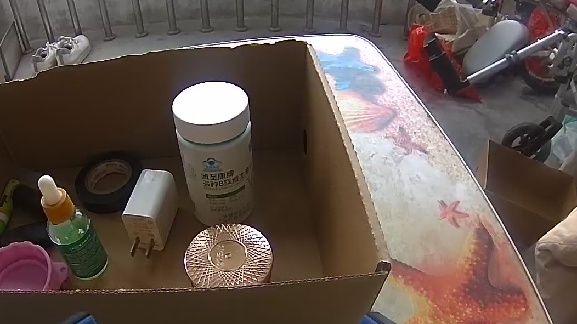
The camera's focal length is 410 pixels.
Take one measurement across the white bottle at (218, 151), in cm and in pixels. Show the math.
True size ≈ 4.6 cm
Edge pixels: (181, 156), (251, 148)
Size in the image = √((251 - 181)² + (156 - 148)²) = 70 px
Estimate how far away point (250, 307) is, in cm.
18.8
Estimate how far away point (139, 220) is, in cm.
28.5
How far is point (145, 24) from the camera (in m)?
1.580
